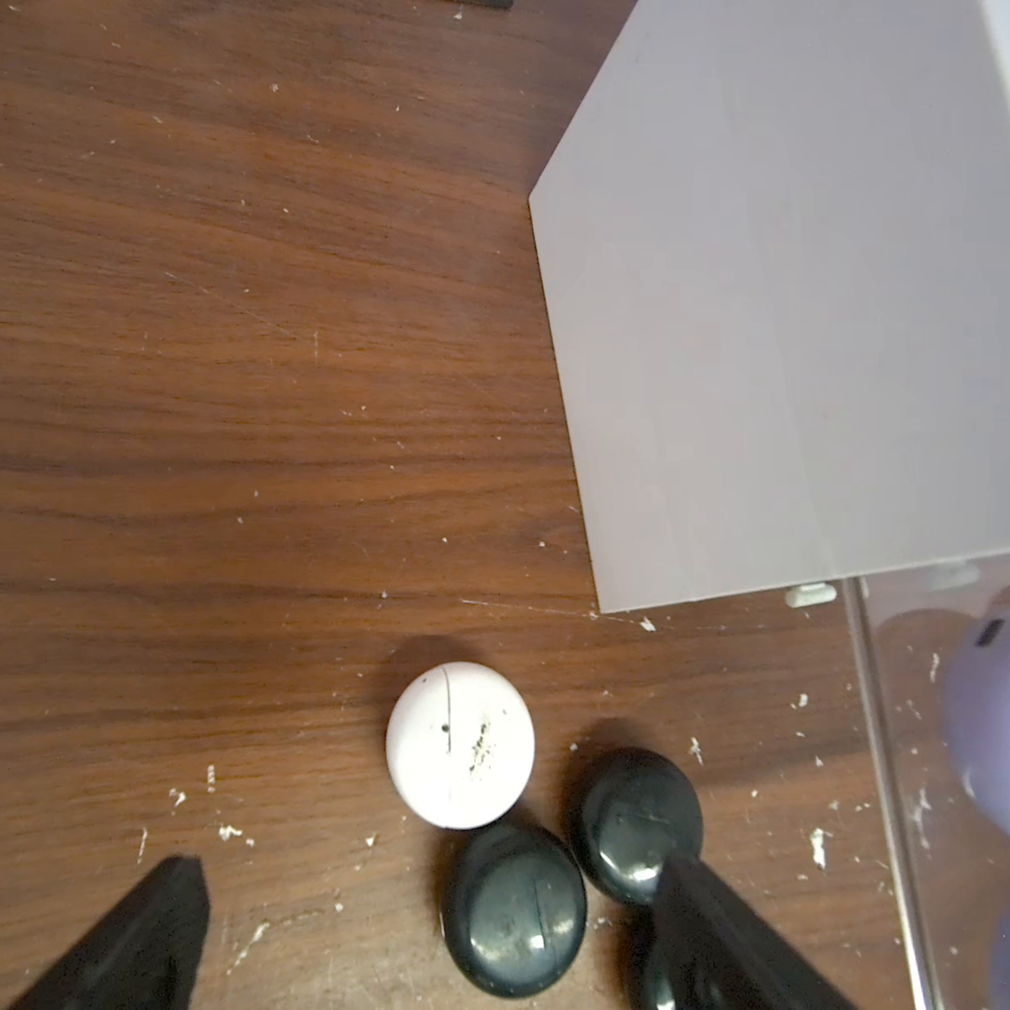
(1) narrower than 8.2 cm, the white case at pixel [460, 757]?
Solution: yes
(2) What is the distance between the camera and the black case at pixel [518, 910]? Answer in a sentence.
Solution: I'd say 17.4 cm.
